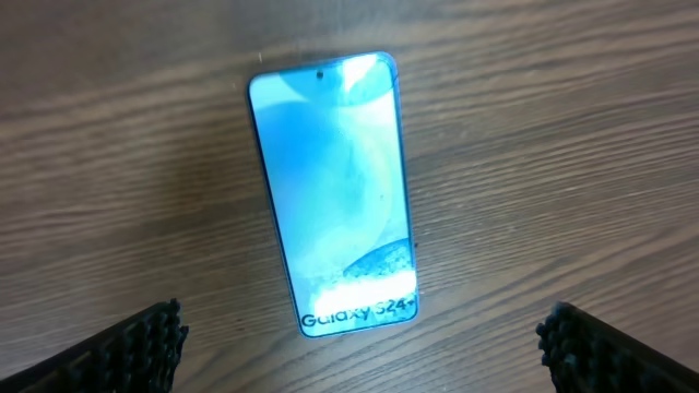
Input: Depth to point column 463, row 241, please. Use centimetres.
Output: roughly 22.1cm
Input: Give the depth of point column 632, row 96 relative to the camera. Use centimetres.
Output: roughly 20.4cm
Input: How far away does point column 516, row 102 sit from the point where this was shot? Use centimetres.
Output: roughly 19.8cm
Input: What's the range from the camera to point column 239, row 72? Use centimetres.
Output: roughly 17.9cm
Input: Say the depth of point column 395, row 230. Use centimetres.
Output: roughly 20.4cm
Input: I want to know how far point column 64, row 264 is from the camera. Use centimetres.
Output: roughly 19.9cm
